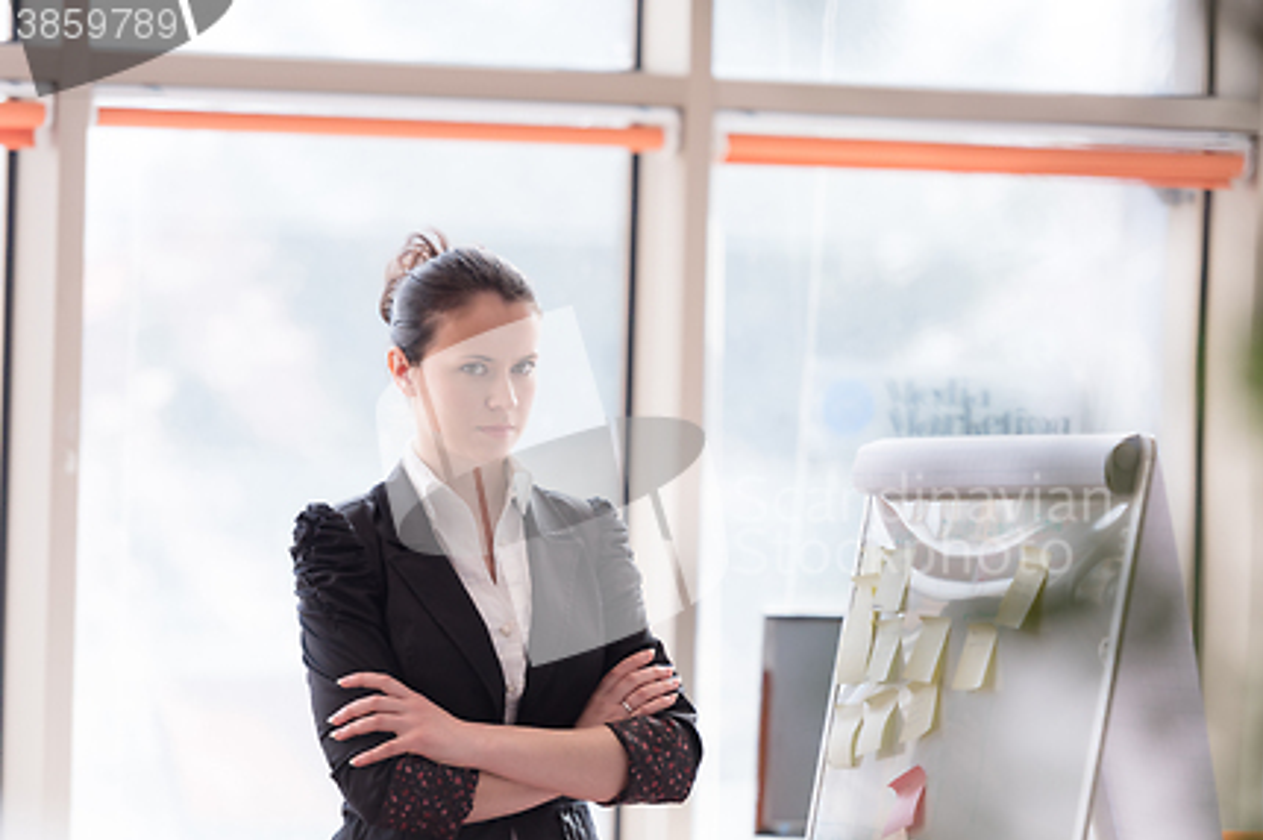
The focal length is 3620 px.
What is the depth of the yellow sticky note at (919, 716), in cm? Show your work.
Endpoints: (915, 682), (915, 741)
True size: about 6.6 cm
Size in pixels = 741 - 682 = 59 px
Distance = focal length * true size / size in pixels = 3620 * 6.6 / 59 = 404.9 cm
